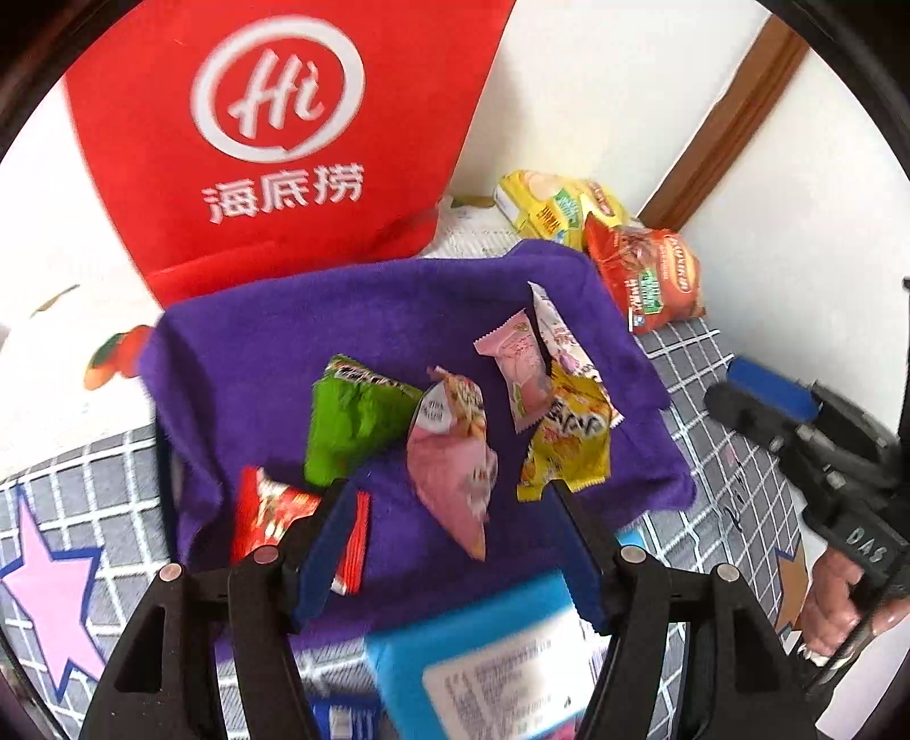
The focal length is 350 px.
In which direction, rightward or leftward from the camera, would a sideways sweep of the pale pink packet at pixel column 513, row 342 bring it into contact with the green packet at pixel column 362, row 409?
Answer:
Leftward.
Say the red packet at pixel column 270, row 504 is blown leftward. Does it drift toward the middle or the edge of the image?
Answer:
The edge.
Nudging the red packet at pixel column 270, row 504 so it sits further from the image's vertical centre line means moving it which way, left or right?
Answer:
Left.
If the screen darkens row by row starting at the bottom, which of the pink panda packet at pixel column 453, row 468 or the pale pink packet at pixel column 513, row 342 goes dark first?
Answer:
The pink panda packet.
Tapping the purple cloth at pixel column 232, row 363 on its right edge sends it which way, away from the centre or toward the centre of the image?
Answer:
Away from the centre.
